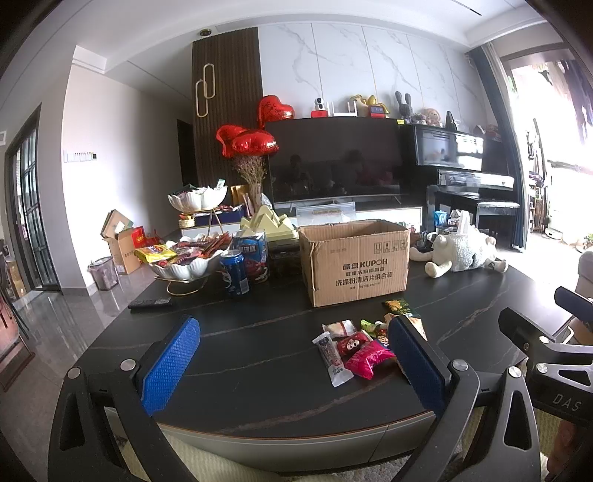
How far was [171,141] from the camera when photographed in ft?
10.18

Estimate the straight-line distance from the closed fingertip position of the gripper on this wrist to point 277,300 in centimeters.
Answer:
41.4

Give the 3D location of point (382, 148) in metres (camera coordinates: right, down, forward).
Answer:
(0.773, -0.903, 1.736)

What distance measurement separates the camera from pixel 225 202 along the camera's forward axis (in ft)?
6.16

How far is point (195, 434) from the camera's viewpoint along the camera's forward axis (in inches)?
8.43

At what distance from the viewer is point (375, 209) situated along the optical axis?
1.65m

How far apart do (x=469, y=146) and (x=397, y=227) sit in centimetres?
207.2

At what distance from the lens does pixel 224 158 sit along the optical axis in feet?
6.03

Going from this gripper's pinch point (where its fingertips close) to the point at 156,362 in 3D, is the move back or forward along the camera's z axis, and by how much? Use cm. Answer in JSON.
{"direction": "back", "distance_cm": 6.0}

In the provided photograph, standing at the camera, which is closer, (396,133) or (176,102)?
(396,133)

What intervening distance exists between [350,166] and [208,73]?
1565mm

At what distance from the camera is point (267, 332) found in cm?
42.8

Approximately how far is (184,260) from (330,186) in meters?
1.54

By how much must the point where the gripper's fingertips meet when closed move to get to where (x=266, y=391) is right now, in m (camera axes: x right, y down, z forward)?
(-0.040, 0.171, 0.160)

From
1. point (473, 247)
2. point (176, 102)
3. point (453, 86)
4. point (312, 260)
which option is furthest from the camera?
point (176, 102)

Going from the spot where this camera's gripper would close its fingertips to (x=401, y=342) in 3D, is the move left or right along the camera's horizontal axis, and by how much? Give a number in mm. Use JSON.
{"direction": "right", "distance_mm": 51}

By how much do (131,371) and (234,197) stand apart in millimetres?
1896

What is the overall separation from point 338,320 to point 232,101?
1998mm

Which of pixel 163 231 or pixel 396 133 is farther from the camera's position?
pixel 163 231

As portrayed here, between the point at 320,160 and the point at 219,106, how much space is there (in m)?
1.03

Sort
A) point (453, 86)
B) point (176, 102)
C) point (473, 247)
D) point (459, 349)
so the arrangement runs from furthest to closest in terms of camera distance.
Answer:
point (176, 102)
point (453, 86)
point (473, 247)
point (459, 349)

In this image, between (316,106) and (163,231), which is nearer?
(316,106)

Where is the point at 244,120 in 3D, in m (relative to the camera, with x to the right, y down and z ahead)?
(-0.425, -1.144, 1.712)

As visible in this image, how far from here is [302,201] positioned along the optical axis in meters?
1.90

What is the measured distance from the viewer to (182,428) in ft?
0.71

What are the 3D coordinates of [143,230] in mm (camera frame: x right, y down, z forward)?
(-1762, -249, 2258)

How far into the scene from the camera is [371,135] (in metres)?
1.69
